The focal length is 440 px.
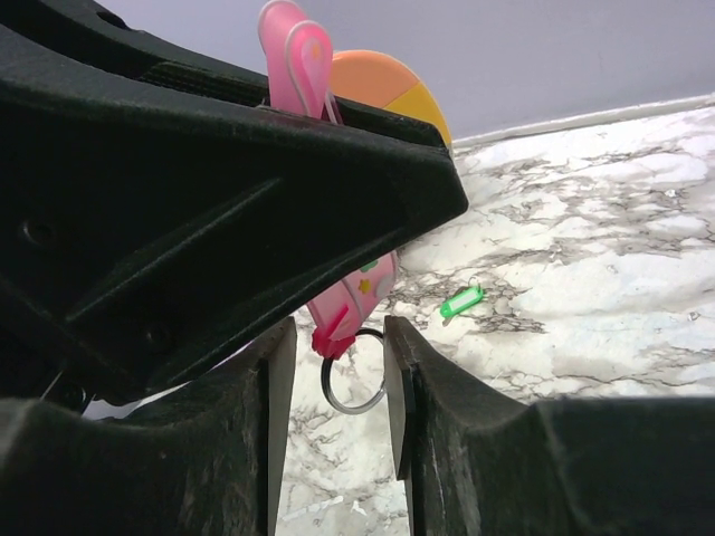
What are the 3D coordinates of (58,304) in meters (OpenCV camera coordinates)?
(-0.055, 0.006, 0.080)

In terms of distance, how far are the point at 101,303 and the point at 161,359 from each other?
0.063 ft

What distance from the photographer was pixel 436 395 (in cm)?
8.1

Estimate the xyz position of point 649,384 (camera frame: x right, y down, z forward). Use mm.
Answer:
(195, 77, 292)

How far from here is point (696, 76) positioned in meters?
0.493

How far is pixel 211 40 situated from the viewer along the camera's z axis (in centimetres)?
75.4

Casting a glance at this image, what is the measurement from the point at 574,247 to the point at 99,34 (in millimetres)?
425

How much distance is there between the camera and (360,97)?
481 mm

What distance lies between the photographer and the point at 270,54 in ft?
0.266

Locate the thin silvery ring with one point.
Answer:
[355,385]

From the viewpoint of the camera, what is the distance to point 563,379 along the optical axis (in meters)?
0.329

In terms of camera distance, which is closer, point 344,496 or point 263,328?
point 263,328

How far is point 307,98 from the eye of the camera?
3.24 inches

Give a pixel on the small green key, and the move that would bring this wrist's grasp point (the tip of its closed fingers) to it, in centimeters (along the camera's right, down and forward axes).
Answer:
[461, 302], offset (11.1, 1.4, 30.0)

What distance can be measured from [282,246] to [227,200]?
0.014 meters

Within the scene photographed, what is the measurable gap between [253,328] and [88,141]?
0.045m

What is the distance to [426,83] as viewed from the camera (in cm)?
73.3

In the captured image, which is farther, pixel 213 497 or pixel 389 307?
pixel 389 307

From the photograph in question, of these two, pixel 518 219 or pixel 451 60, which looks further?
pixel 451 60
